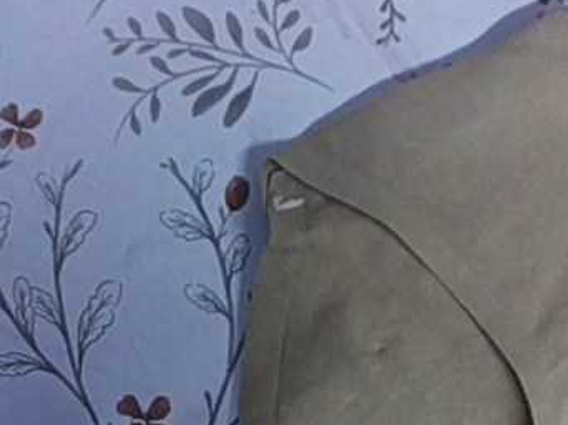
- Is it the case that the surface at (0, 356) lies farther from the camera than the surface at (548, 25)? Reply YES or NO.
- NO
- Is the surface at (497, 52) at less than 84 millimeters from the camera? Reply YES or NO.
- NO
- I want to know how far the surface at (248, 254) is from the surface at (497, 52). (in mm) No need to be exact.
- 88 millimeters
- What depth does the camera see the surface at (117, 279) at? (in mm) No need to be exact.
- 127 millimeters
- Estimate the distance from the camera to the surface at (537, 289). (in mm) No need to be exact.
- 143 millimeters
- Tell me the distance from the camera to the surface at (248, 254). (in mm) No need to be exact.
- 132 millimeters
- camera to the surface at (525, 304) distance pls
(in mm) No need to be exact.
- 142 millimeters
- What is the Euclidean distance between the surface at (537, 289) and the surface at (117, 279)? (in mm) No need to be exact.
- 109 millimeters
